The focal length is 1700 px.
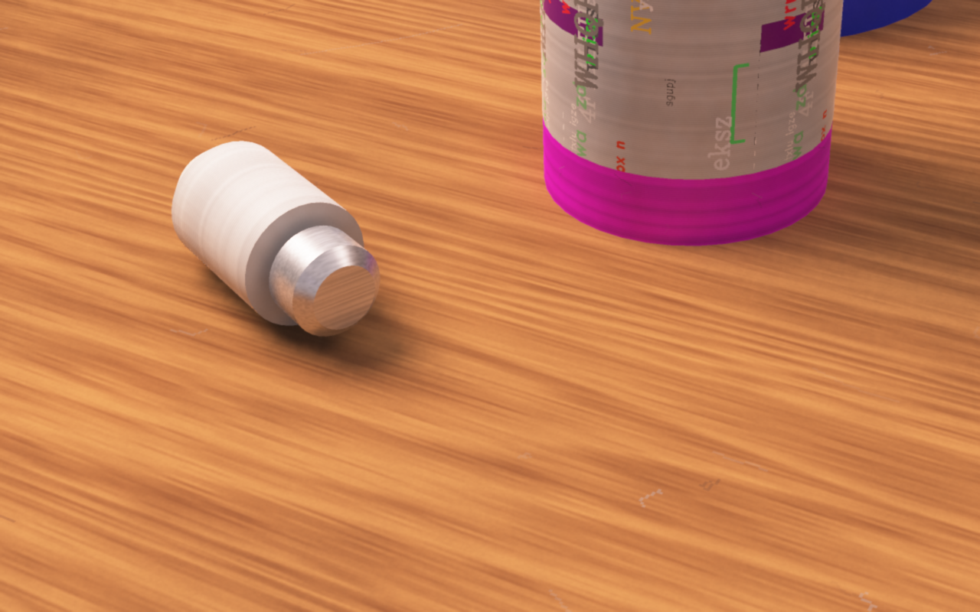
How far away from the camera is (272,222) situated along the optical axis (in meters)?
0.302

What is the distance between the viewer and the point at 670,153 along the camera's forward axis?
32.5 centimetres

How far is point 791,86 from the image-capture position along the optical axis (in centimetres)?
32.2

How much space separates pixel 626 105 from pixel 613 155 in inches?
0.47

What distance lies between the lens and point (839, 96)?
0.388m

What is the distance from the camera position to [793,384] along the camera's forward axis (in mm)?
296

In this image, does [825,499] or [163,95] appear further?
[163,95]

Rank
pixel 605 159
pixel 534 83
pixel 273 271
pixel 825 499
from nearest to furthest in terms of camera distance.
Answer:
1. pixel 825 499
2. pixel 273 271
3. pixel 605 159
4. pixel 534 83

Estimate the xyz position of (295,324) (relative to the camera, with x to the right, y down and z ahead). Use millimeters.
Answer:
(-36, 3, 316)

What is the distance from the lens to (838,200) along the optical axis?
0.349 m

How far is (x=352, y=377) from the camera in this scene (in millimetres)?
302

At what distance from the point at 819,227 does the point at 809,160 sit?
0.014m

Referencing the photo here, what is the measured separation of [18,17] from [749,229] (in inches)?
8.37

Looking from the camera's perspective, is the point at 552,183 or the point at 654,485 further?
the point at 552,183

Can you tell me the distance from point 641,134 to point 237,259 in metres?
0.080

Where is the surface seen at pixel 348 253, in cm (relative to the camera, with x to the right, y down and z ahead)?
(-2.5, -0.9, 29.9)

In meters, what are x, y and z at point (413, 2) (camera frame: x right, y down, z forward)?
(-0.020, -0.079, 0.442)

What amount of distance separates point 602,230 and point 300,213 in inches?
2.64

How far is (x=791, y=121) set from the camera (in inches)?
12.86

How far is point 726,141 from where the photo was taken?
323 millimetres

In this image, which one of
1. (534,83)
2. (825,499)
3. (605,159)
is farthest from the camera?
(534,83)

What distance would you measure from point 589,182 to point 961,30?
0.130 metres
